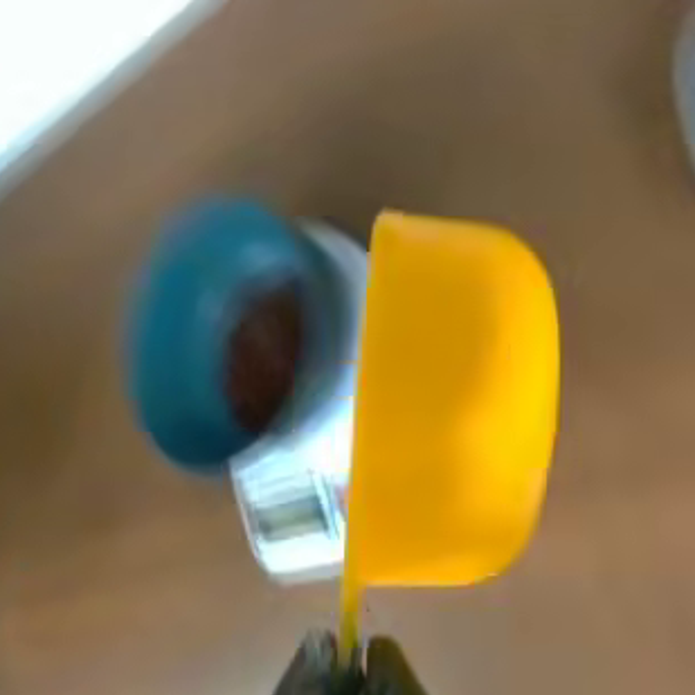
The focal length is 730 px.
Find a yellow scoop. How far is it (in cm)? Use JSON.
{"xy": [459, 367], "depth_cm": 9.9}
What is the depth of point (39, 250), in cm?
76.1
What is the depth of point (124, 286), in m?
0.67
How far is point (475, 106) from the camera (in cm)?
45.7
